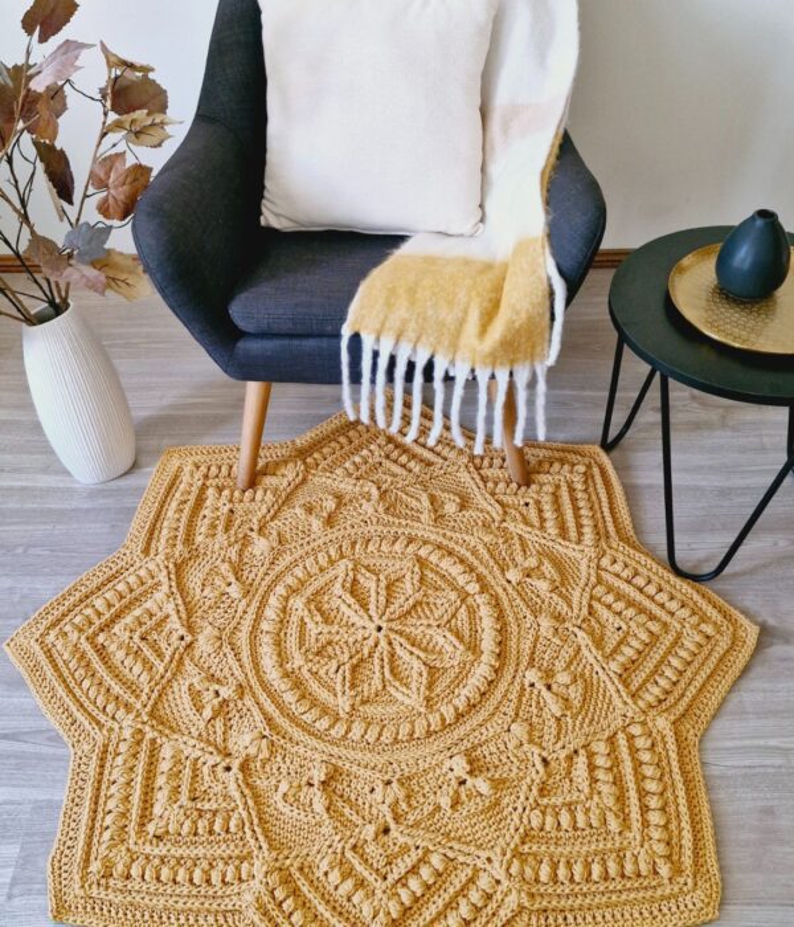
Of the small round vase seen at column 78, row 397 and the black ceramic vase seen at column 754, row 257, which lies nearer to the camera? The black ceramic vase.
